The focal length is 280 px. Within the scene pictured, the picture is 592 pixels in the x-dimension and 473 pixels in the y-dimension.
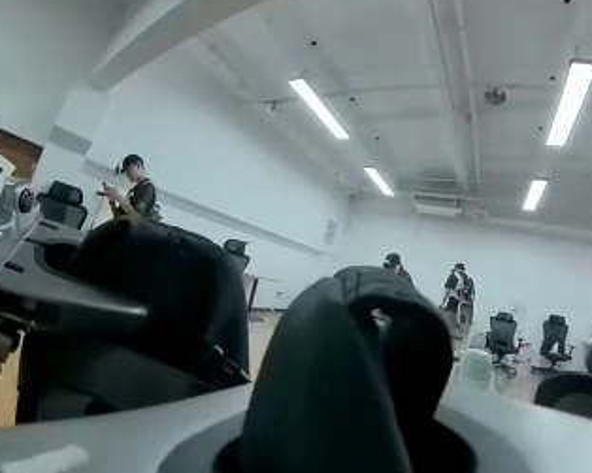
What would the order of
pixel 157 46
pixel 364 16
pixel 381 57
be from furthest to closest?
pixel 381 57
pixel 364 16
pixel 157 46

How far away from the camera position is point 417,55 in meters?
2.630

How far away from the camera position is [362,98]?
3765 millimetres

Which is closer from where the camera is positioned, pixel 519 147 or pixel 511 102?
pixel 511 102

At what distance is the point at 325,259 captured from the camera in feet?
21.418

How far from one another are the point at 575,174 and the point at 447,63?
11.540 ft

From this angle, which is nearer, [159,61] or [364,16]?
[364,16]

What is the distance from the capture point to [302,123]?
15.327 ft

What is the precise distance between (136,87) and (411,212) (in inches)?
217.67

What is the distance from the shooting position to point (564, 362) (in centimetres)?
387.4

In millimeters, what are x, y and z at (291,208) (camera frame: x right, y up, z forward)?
(-98, 546, 5531)

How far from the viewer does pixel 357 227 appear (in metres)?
6.544

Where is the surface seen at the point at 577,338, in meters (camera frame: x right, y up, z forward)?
(5.469, -2.130, 3.816)

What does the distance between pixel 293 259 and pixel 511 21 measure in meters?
5.273

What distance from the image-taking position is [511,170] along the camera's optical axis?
4361mm

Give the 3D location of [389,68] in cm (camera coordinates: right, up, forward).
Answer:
(106.4, 203.5, 298.8)

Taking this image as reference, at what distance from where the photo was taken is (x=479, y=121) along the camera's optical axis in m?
3.514

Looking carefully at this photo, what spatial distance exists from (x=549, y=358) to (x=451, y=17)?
20.324 feet

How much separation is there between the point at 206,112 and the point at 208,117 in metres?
0.084

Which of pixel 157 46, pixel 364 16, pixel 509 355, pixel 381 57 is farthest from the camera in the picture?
pixel 509 355

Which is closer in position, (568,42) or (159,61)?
(568,42)

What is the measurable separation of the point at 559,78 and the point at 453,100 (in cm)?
137.6

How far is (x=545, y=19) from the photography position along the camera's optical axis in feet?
5.399
